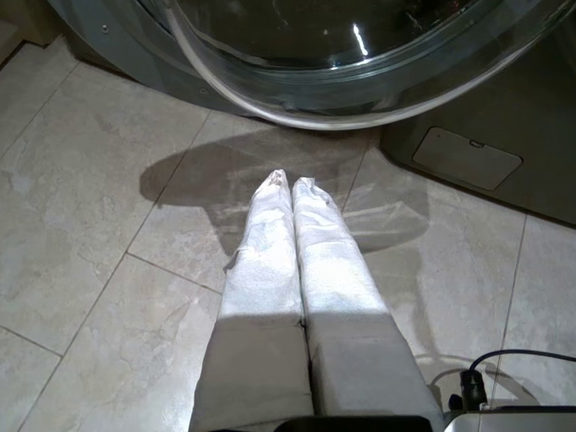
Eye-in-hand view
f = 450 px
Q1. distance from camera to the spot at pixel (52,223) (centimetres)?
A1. Approx. 80.6cm

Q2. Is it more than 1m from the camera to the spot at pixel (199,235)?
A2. No

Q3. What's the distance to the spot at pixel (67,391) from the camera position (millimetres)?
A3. Approx. 687mm

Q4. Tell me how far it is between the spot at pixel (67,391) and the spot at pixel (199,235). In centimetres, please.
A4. Approx. 33.9cm

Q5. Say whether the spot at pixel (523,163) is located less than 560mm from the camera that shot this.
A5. No

